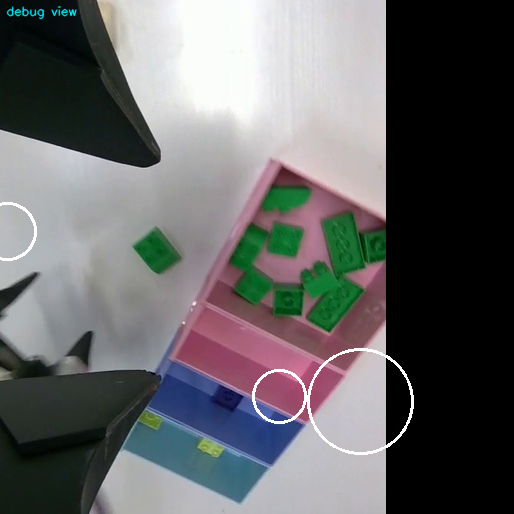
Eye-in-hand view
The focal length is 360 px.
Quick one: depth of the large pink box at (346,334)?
38.4 cm.
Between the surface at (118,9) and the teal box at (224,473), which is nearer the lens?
The surface at (118,9).
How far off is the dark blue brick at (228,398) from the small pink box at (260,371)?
6.1 cm.
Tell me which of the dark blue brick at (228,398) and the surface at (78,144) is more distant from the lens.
The dark blue brick at (228,398).
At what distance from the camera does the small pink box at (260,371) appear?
42.6 cm.
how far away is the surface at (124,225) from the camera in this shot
41.0 cm.
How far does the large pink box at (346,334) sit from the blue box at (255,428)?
17.0 cm.
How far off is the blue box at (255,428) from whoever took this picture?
44.5 cm.
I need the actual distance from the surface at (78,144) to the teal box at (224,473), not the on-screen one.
46.4 cm.
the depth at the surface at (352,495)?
49.2 cm.
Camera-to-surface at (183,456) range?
44.7 cm.
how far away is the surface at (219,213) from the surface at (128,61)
17.7 cm.
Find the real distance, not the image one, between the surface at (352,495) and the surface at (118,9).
66.4 cm.
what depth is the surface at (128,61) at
35.8 cm.
